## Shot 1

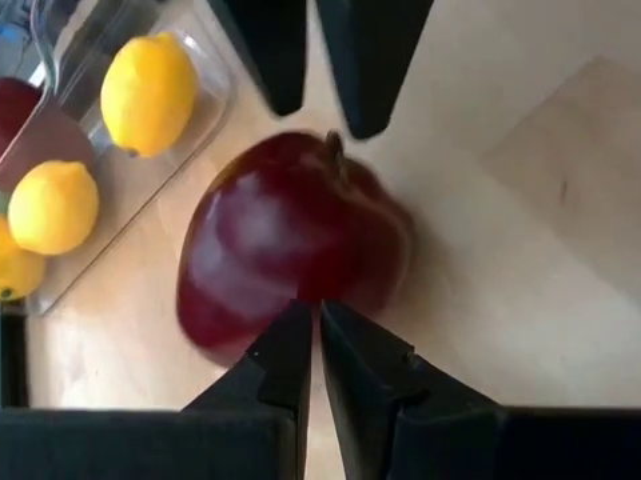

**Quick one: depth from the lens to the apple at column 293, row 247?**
About 11.5 cm from the camera.

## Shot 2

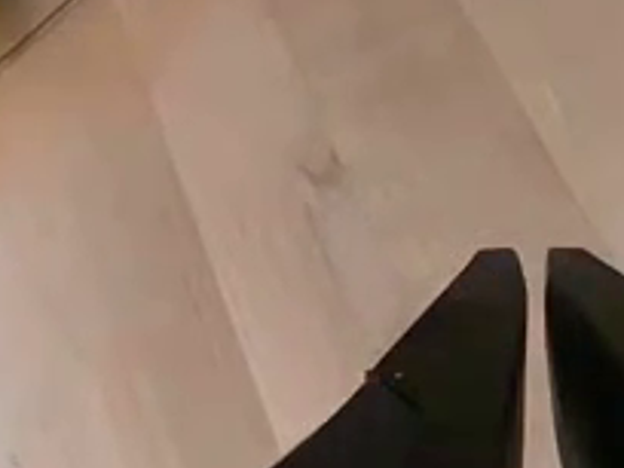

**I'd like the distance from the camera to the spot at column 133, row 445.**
I'd say 27.6 cm.

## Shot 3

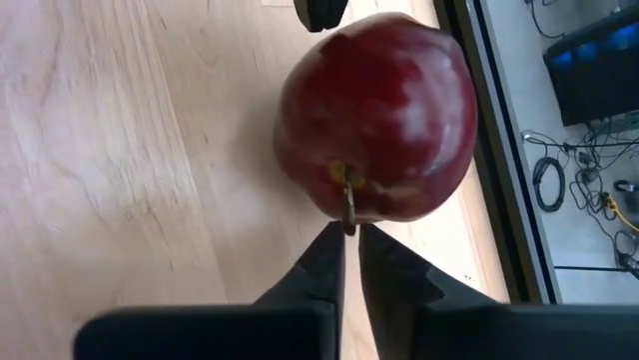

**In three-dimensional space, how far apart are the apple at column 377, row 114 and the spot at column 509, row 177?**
About 13.0 cm, straight-line.

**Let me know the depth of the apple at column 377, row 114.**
Estimated at 9.1 cm.

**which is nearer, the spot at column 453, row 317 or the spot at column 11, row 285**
The spot at column 453, row 317, it seems.

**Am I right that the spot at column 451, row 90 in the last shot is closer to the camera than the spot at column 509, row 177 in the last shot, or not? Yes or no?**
yes

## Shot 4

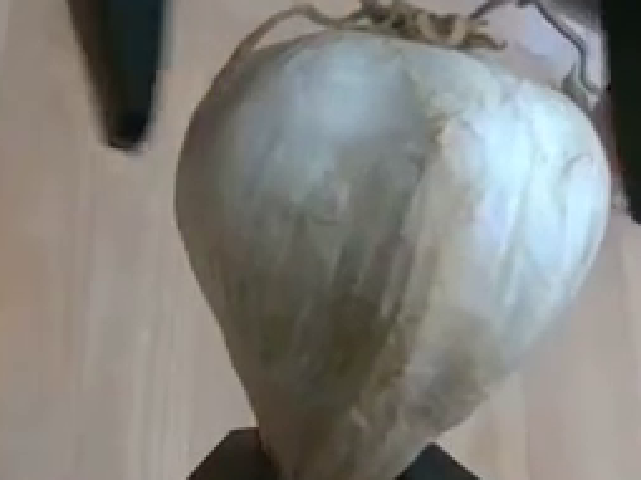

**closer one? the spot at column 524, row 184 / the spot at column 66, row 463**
Going with the spot at column 524, row 184.

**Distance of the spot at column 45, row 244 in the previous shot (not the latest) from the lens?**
10.1 cm.

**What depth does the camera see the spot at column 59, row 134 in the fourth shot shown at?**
It's about 33.9 cm away.

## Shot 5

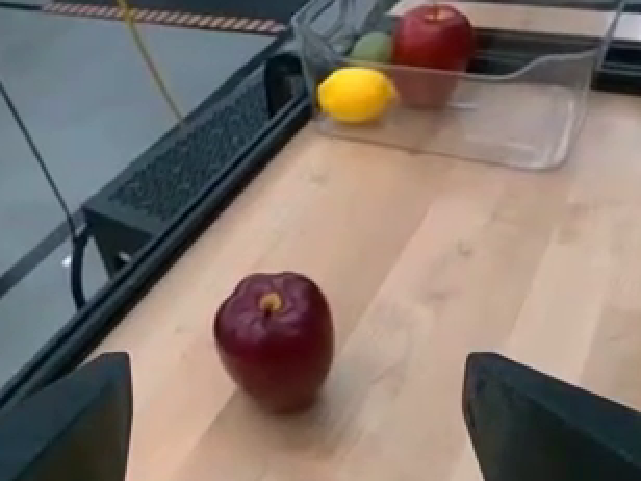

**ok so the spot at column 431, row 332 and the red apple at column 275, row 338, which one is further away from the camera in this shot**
The spot at column 431, row 332, it's more distant.

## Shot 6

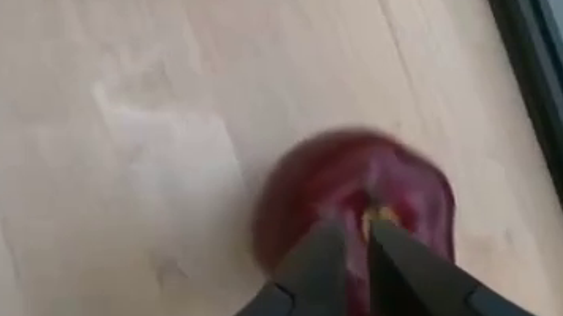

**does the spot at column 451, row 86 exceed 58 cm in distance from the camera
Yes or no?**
no

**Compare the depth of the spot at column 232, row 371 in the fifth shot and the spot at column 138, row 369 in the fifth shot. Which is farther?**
My answer is the spot at column 138, row 369 in the fifth shot.

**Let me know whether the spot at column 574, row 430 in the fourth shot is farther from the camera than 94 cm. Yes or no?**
no

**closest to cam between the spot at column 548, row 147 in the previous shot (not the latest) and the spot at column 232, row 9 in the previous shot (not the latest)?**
It's the spot at column 548, row 147 in the previous shot (not the latest).

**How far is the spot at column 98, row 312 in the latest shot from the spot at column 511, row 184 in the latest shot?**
Around 20.3 cm, point to point.

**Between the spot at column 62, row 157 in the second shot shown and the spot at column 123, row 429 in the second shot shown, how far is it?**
Approximately 8.8 cm.

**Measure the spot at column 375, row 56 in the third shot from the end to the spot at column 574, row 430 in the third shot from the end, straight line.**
Roughly 40.9 cm in a straight line.

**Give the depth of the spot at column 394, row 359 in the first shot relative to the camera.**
7.1 cm from the camera.

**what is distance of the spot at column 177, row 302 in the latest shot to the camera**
Somewhere near 21.1 cm.

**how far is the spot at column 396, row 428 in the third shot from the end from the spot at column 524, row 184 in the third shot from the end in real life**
The distance is about 2.5 cm.

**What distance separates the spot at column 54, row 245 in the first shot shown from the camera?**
26.5 cm, roughly.

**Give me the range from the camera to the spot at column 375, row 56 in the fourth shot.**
It's roughly 7.5 cm from the lens.

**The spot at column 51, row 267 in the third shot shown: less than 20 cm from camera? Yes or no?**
yes

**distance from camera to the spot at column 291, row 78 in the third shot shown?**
Depth: 10.8 cm.

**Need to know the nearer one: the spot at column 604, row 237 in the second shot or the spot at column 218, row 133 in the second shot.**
The spot at column 604, row 237 in the second shot is nearer the lens.

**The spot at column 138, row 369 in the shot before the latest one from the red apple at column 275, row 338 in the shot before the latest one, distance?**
It's about 13.5 cm.

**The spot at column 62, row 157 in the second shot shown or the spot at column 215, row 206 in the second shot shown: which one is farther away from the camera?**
The spot at column 62, row 157 in the second shot shown, by depth.

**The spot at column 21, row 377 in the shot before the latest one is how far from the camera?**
Roughly 42.4 cm.

